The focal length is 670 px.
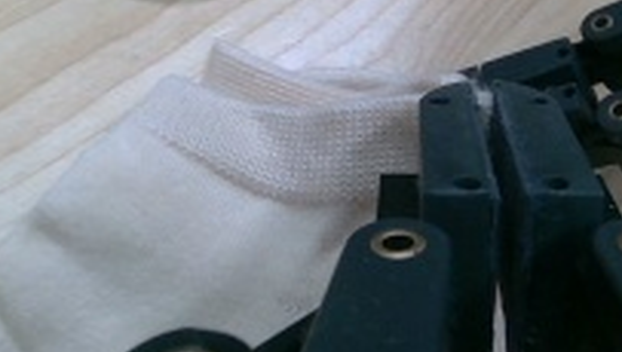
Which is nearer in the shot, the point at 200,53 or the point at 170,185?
the point at 170,185

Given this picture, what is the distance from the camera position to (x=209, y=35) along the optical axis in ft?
0.582

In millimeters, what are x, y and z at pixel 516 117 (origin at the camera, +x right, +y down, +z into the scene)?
(30, -8, 92)

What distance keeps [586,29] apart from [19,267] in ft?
0.416

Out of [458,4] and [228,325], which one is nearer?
[228,325]

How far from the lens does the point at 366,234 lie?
7.5 centimetres

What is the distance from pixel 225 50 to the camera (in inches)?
6.69

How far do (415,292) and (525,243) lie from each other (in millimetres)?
18

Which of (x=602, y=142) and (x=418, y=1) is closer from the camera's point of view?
(x=602, y=142)

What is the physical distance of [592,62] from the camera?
0.459 feet

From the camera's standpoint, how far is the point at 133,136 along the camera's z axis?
0.505 ft

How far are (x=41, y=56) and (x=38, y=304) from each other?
0.066m

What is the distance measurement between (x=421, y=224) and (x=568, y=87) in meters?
0.073

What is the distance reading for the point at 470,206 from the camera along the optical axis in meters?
0.077

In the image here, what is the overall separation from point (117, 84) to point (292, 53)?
0.044 m

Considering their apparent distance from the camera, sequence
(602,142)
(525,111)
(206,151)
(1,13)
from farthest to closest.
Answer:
(1,13) > (206,151) > (602,142) > (525,111)

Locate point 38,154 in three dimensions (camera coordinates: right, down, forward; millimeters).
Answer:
(-59, -5, 158)

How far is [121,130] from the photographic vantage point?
15.7 centimetres

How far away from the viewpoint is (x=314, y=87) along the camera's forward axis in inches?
6.38

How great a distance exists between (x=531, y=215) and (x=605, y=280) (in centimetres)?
1.2

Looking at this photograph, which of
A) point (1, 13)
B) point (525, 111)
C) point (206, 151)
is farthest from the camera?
point (1, 13)

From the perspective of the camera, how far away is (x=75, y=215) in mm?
137

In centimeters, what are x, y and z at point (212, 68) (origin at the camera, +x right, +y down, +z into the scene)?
(-2.4, -2.7, 16.9)
